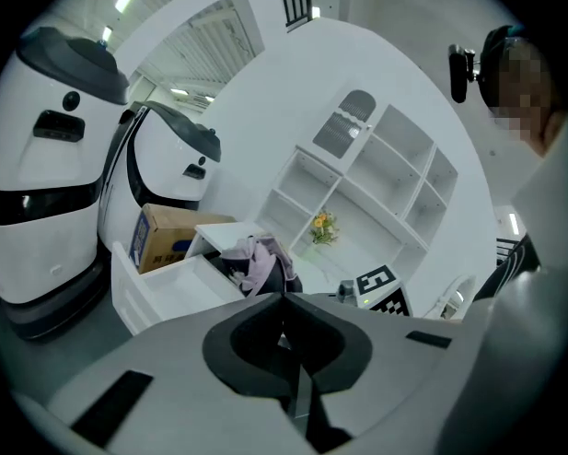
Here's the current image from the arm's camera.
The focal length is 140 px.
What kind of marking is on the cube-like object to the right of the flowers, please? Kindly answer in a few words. Black and white marker patterns
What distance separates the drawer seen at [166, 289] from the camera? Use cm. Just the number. 33.8
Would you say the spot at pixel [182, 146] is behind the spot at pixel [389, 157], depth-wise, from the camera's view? Nope.
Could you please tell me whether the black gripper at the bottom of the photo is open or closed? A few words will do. It looks closed
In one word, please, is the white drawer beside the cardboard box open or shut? Open
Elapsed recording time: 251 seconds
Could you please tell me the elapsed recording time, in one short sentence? The elapsed recording time is 251 seconds.
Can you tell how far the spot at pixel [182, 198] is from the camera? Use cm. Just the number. 69.8
